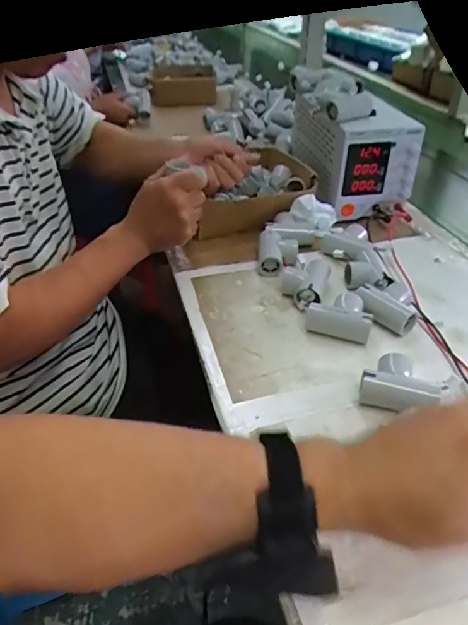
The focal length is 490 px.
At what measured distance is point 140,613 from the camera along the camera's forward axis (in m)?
1.045

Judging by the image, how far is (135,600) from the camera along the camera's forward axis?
1.048 metres

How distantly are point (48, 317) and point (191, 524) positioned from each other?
396 millimetres

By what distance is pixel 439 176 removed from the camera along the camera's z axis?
1.487 meters

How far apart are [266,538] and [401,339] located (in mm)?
342

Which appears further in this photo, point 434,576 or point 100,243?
point 100,243

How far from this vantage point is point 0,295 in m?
0.549

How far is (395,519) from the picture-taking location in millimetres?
292

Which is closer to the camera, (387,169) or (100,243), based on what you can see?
(100,243)

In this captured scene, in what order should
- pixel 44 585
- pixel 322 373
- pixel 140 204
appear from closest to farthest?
1. pixel 44 585
2. pixel 322 373
3. pixel 140 204

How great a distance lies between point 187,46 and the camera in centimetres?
235.6

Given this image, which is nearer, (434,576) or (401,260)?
(434,576)

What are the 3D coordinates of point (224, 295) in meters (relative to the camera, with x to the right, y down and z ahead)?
(-0.012, -0.024, 0.671)

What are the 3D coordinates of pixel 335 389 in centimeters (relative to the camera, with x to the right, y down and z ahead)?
(10.6, 8.1, 51.6)

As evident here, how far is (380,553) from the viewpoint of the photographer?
38.0 centimetres

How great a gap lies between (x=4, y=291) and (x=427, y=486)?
0.469 m

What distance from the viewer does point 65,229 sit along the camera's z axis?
31.45 inches

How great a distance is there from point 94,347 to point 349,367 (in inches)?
17.06

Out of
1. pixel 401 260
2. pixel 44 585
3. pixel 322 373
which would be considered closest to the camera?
pixel 44 585

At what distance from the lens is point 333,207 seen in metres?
0.791

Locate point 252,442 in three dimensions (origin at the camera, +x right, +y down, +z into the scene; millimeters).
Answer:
(12, 86, 328)

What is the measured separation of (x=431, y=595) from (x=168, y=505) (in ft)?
0.682

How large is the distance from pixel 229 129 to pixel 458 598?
97.7cm
